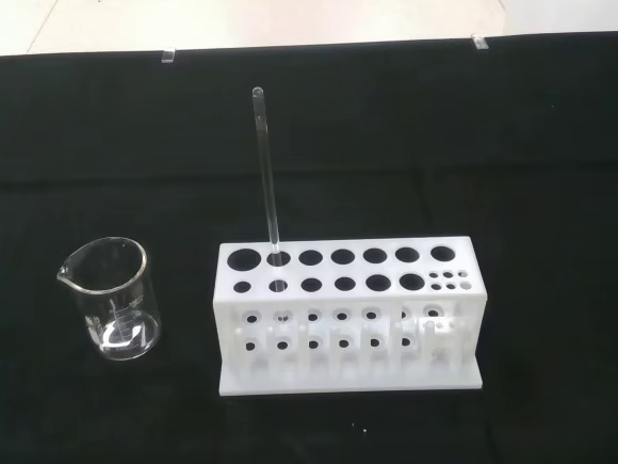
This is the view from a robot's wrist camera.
Length of the rack (longest side)? A rough figure will do. Don't use digits. nine inches
Compute the norm of the vector from the rack near (x=351, y=313) to the rod near (x=265, y=176). A rough figure will do. Don't use digits. five inches
In this picture, how far from the camera is the rack? A rough figure will do. Don't use digits. twenty-two inches
Give me the range from the camera to the rod. A rough figure will do. Don't use digits. twenty-one inches
Does the rack measure less than 9 inches from side to side? Reply YES or NO. YES
